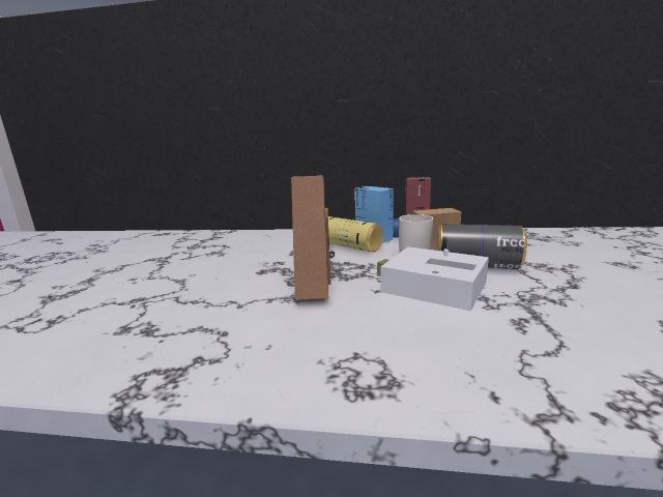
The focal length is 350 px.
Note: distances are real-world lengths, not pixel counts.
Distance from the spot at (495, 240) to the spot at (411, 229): 12 cm
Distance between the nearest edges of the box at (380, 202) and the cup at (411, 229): 8 cm
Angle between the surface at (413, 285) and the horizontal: 90°
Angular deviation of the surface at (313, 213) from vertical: 24°
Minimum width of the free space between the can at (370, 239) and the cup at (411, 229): 5 cm
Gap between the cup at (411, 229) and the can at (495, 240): 1 cm
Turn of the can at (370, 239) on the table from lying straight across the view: 41°
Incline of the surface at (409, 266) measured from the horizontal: 2°
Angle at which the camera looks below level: 17°
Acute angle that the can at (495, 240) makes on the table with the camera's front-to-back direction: 73°
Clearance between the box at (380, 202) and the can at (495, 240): 13 cm
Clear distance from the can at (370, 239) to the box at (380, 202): 2 cm
